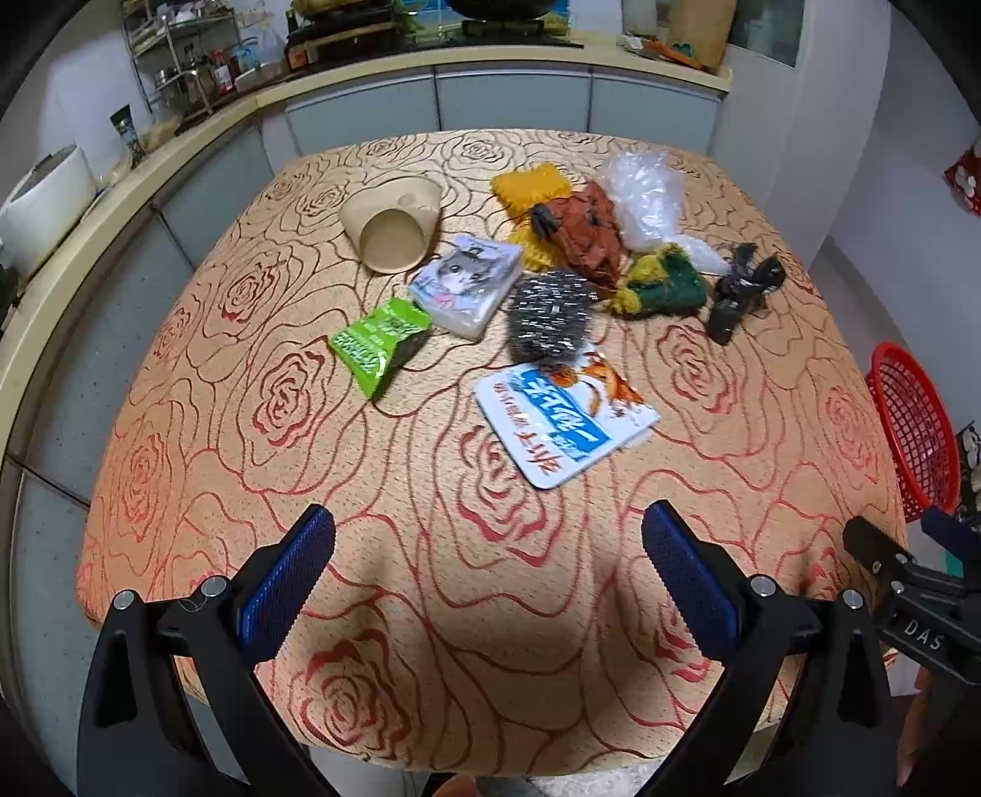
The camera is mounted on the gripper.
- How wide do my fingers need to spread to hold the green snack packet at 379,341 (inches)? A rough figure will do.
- 2 in
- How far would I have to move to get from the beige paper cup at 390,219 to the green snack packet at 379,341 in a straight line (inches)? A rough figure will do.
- 4 in
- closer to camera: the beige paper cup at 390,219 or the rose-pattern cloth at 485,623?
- the rose-pattern cloth
